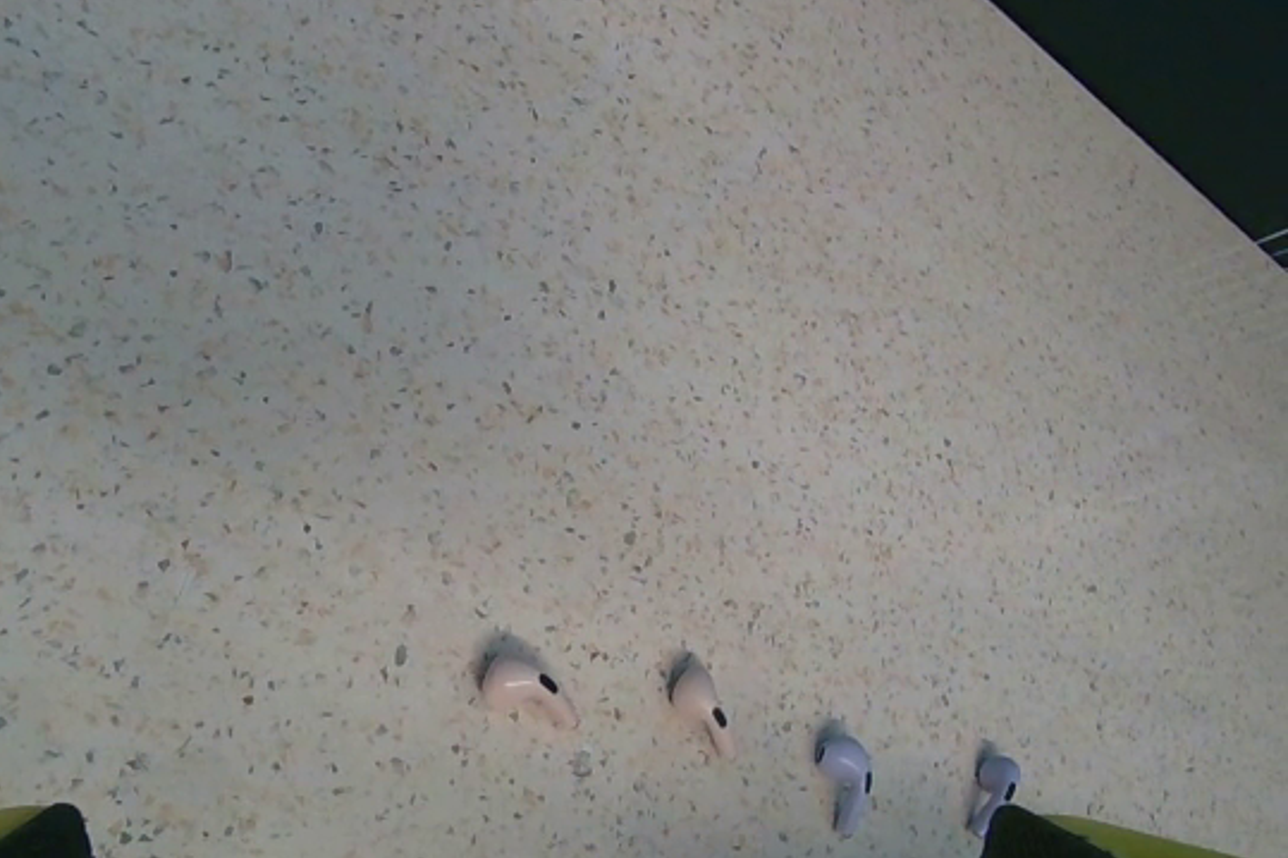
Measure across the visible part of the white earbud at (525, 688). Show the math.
Actual size ≈ 2.5 cm
Endpoints: (486, 679), (569, 700)
Size in pixels = √((569 - 486)² + (700 - 679)²) = 86 px
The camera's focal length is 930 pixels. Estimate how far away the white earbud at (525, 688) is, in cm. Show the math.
Depth = focal length × actual size / size in pixels = 930 × 2.5 / 86 = 27.0 cm
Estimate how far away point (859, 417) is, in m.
0.358
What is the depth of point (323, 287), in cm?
25.7
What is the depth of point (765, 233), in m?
0.351
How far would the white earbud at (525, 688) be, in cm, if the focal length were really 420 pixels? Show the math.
Depth = focal length × actual size / size in pixels = 420 × 2.5 / 86 = 12.2 cm
